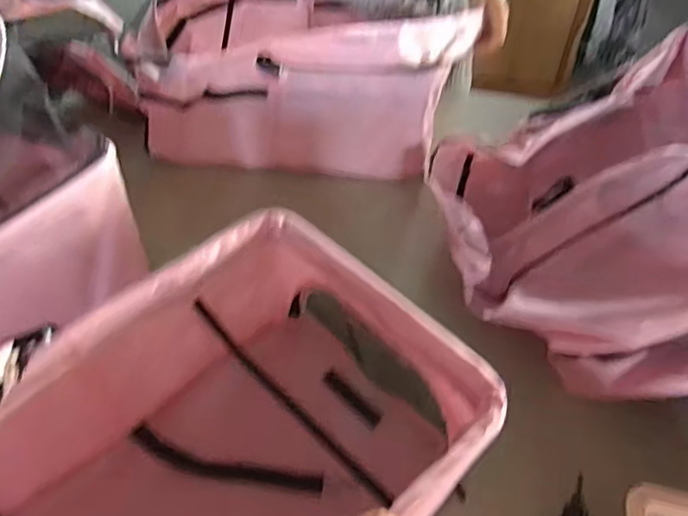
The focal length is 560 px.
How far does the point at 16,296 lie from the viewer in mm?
662

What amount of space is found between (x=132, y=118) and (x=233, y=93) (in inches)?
15.13

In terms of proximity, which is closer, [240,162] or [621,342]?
[621,342]

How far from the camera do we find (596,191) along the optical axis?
755 millimetres

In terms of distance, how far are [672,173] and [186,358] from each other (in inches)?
24.70

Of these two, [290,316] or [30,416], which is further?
[290,316]

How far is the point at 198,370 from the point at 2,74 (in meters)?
0.42

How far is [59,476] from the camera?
0.63m

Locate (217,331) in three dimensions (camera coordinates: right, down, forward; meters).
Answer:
(-0.163, 0.094, 0.712)

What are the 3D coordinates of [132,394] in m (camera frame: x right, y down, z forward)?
(-0.249, 0.160, 0.646)

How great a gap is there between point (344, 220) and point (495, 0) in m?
0.46

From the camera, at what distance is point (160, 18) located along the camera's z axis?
1.07m

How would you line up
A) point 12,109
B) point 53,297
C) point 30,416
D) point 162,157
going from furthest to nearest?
point 162,157, point 53,297, point 12,109, point 30,416

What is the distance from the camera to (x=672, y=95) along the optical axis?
0.82m

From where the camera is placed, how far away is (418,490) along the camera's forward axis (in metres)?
0.44

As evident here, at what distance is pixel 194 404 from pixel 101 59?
80.0 centimetres

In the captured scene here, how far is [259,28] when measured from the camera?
118.2cm

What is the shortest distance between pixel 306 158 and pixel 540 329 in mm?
513

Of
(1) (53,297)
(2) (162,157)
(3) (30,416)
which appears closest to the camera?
(3) (30,416)

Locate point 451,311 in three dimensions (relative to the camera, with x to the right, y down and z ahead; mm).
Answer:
(159, 79, 861)

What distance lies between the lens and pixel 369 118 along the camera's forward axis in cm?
94.0

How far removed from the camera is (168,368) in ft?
2.21

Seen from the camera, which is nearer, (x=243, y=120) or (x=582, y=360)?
(x=582, y=360)
